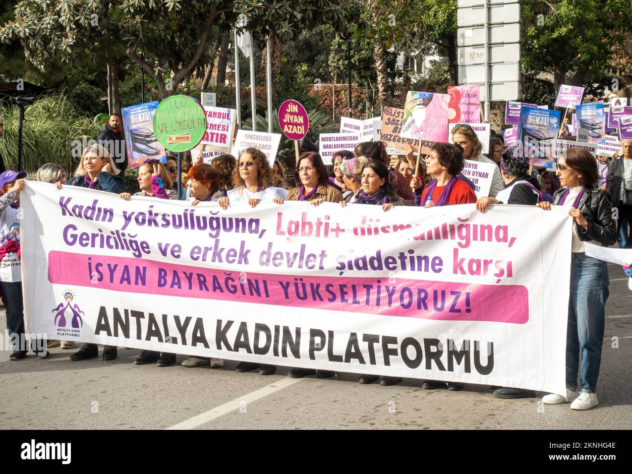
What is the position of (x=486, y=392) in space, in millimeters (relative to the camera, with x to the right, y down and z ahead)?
(1231, 1125, 5907)

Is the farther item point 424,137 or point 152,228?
point 424,137

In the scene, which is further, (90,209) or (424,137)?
(424,137)

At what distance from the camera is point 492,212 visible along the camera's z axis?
18.8ft

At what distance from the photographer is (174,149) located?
8.69 metres

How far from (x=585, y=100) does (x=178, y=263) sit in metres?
37.4

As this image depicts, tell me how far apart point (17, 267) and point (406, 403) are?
379 cm

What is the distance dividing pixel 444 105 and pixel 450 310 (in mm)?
5679

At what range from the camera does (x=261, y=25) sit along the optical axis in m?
14.6

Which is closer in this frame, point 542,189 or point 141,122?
point 542,189

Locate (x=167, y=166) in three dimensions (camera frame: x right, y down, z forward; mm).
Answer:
(-1776, -847, 9786)

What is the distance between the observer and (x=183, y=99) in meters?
8.59

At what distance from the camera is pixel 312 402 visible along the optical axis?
571cm

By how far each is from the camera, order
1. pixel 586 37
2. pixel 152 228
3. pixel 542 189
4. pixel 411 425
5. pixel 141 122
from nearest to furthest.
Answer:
pixel 411 425 < pixel 152 228 < pixel 542 189 < pixel 141 122 < pixel 586 37

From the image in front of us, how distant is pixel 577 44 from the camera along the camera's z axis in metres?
30.5

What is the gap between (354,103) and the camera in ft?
122

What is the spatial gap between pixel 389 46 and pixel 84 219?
2408 cm

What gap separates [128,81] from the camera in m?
27.1

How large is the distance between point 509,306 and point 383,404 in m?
1.10

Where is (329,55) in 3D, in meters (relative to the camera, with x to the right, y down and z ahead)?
(0.71, -9.31, 41.81)

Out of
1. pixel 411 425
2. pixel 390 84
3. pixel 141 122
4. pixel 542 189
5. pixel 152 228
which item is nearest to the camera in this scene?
pixel 411 425

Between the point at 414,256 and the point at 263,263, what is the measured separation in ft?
4.02

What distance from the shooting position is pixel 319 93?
34.4 m
